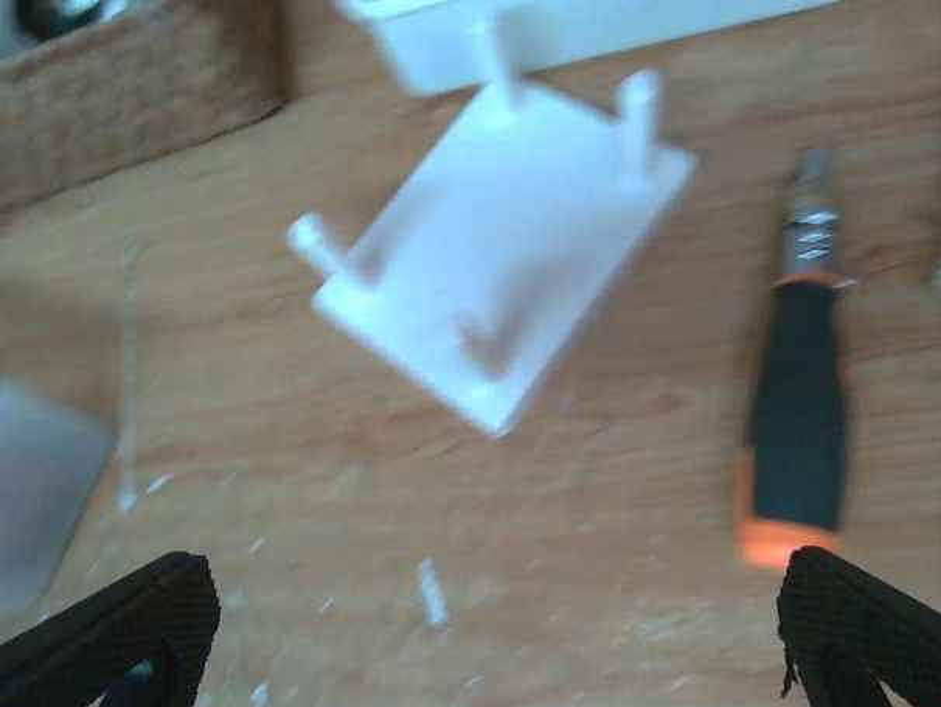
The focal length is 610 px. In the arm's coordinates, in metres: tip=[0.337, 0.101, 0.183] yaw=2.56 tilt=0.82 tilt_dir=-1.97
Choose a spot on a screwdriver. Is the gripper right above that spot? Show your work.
Screwdriver: pixel (792, 459)
Where the gripper would land: (582, 579)
Error right in the picture ≈ 0.081 m
Error up in the picture ≈ 0.040 m
Picture right, in the arm's axes = (cos(yaw), sin(yaw)) = (cos(2.56), sin(2.56)) = (-0.836, 0.549)
Picture up, in the arm's axes = (-sin(yaw), cos(yaw)) = (-0.549, -0.836)
Move = error right · picture right + error up · picture up = 0.081 · (-0.836, 0.549) + 0.040 · (-0.549, -0.836) = (-0.090, 0.011) m
Goal = tip + move = (0.337, 0.101) + (-0.090, 0.011) = (0.247, 0.112) m
Distance to move = √((-0.090)² + 0.011²) = 0.091 m
Lined up (within 0.02 m)? 0.091 ≥ 0.02, so no
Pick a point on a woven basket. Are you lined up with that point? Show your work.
Woven basket: pixel (166, 76)
Where the gripper would land: (582, 579)
Error right in the picture ≈ -0.198 m
Error up in the picture ≈ 0.248 m
Picture right, in the arm's axes = (cos(yaw), sin(yaw)) = (cos(2.56), sin(2.56)) = (-0.836, 0.549)
Picture up, in the arm's axes = (-sin(yaw), cos(yaw)) = (-0.549, -0.836)
Move = error right · picture right + error up · picture up = -0.198 · (-0.836, 0.549) + 0.248 · (-0.549, -0.836) = (0.029, -0.316) m
Goal = tip + move = (0.337, 0.101) + (0.029, -0.316) = (0.366, -0.215) m
Distance to move = √(0.029² + (-0.316)²) = 0.317 m
Lined up (within 0.02 m)? 0.317 ≥ 0.02, so no
